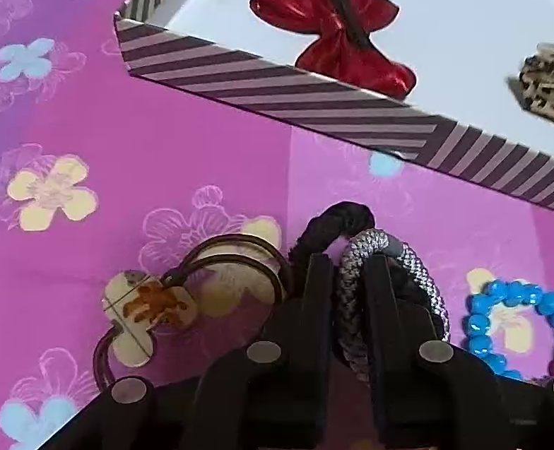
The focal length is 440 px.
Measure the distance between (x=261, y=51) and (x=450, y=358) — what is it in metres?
0.180

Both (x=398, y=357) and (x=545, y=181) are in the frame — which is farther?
(x=545, y=181)

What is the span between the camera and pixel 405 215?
0.587 feet

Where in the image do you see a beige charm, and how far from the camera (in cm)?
(152, 312), 15.1 cm

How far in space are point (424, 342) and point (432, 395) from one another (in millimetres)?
14

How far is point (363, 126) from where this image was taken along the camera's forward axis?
17.4 centimetres

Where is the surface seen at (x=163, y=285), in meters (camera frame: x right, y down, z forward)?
(-0.042, 0.022, 0.155)

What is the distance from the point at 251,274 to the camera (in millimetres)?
164

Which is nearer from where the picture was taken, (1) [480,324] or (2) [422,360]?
(2) [422,360]

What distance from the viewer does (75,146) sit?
0.595 feet

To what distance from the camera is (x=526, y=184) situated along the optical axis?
0.171 meters

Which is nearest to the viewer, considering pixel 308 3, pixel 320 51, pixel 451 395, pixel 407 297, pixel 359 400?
pixel 451 395

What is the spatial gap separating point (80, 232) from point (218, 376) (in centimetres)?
11.6

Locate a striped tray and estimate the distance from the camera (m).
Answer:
(350, 121), 0.175 m

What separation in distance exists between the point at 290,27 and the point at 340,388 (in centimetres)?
17.6

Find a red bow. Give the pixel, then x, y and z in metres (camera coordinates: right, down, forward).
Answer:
(336,33), at (0.027, -0.093, 0.196)

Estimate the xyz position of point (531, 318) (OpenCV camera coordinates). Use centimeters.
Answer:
(10.6, 4.4, 16.1)

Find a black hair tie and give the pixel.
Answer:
(333, 224)

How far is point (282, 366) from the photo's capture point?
0.257 feet

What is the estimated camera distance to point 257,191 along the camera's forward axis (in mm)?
179

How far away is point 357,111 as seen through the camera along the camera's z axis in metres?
0.168

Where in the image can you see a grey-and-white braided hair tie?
(350, 326)
